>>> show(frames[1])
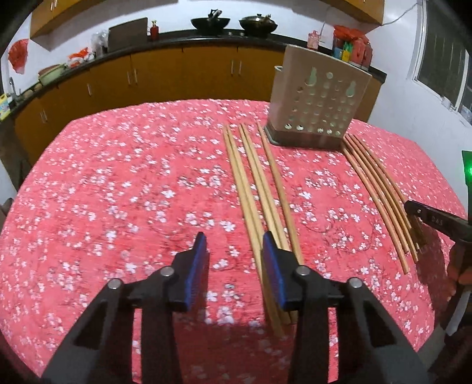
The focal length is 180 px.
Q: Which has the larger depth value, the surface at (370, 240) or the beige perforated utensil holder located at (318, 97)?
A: The beige perforated utensil holder located at (318, 97)
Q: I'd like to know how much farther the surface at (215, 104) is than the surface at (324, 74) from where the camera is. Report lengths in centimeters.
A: 16.1 centimetres
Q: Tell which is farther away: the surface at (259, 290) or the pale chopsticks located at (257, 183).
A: The pale chopsticks located at (257, 183)
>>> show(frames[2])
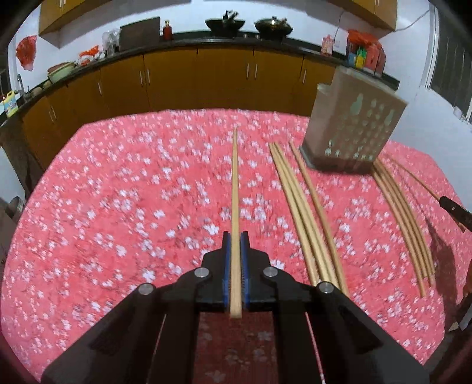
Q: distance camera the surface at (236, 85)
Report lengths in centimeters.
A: 114.7 centimetres
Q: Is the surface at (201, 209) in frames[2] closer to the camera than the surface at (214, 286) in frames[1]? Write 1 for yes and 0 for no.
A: 0
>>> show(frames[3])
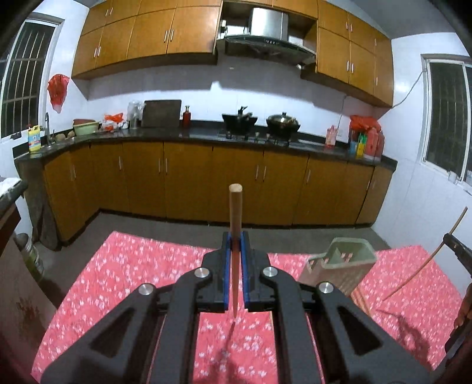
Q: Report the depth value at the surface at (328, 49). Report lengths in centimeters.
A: 113.5 centimetres
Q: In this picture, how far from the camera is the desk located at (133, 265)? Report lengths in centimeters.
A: 34.1 centimetres
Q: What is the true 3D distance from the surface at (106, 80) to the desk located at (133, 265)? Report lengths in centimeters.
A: 227.7 centimetres
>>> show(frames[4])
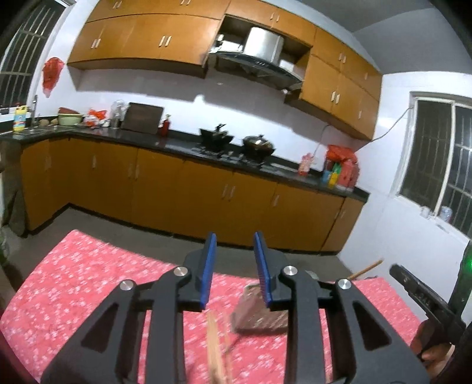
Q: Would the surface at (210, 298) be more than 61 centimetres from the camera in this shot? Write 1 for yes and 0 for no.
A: 0
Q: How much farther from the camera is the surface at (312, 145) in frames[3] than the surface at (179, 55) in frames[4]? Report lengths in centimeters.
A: 43.8 centimetres
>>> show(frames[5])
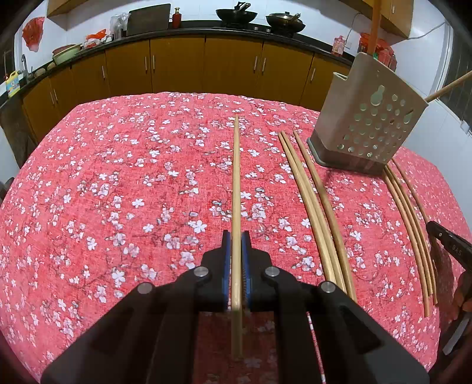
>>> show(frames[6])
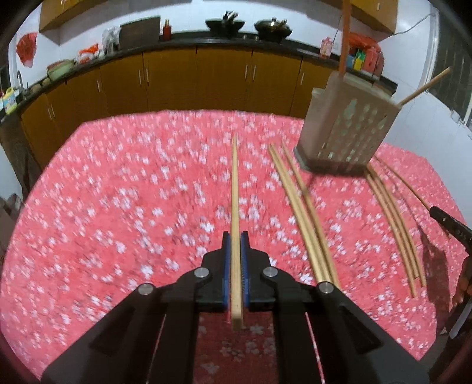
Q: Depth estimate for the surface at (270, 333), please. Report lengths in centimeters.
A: 11.3 centimetres
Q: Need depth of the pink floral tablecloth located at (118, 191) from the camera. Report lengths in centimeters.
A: 19.1 centimetres
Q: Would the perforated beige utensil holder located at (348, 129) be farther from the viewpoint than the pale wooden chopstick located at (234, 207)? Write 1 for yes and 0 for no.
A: 1
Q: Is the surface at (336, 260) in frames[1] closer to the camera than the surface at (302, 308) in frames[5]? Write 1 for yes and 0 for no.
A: 0
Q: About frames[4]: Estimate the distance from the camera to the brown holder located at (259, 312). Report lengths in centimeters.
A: 25.8 centimetres
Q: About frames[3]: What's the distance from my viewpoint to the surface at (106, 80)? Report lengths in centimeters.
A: 143.0 centimetres
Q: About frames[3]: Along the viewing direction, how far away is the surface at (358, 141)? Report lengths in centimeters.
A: 172.0 centimetres
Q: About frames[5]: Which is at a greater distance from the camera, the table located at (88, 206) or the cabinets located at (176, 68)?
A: The cabinets
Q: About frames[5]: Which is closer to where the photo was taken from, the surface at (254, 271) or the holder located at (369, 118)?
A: The surface at (254, 271)
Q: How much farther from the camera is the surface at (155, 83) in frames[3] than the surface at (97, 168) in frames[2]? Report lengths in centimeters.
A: 132.9 centimetres
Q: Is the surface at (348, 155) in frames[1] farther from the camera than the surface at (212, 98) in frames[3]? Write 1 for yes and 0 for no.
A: 0
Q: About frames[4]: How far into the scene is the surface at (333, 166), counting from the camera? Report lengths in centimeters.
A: 196.3 centimetres
